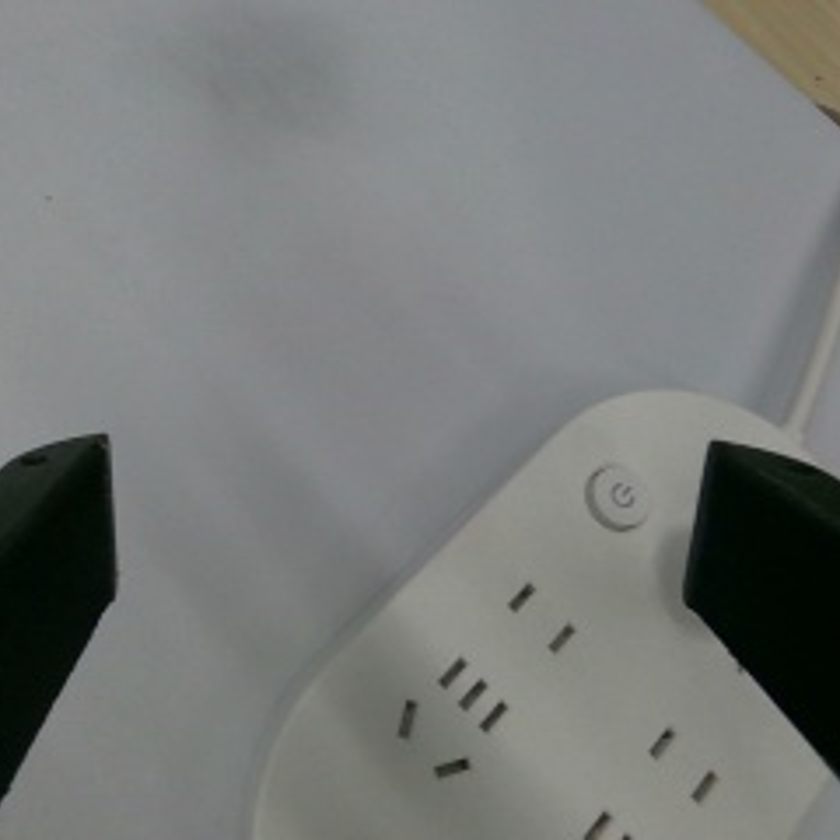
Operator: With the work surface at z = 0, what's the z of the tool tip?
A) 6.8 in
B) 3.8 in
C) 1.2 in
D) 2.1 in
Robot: B
